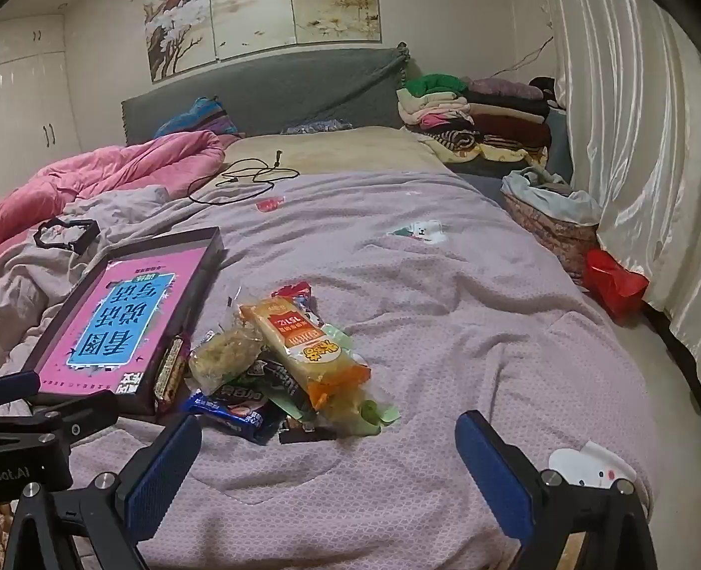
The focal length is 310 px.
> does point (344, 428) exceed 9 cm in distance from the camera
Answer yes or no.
Yes
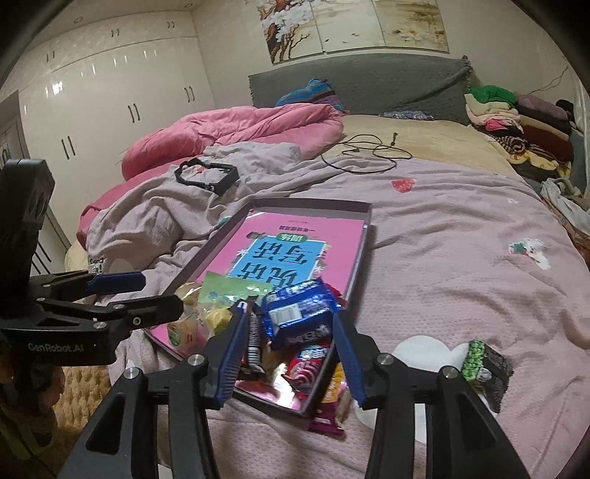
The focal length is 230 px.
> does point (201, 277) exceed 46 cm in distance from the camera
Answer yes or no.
No
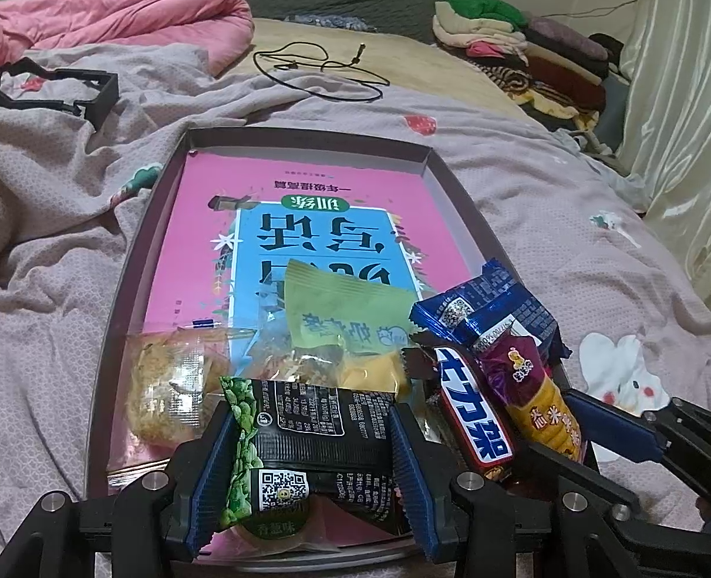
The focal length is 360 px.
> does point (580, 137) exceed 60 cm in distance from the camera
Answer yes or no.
Yes
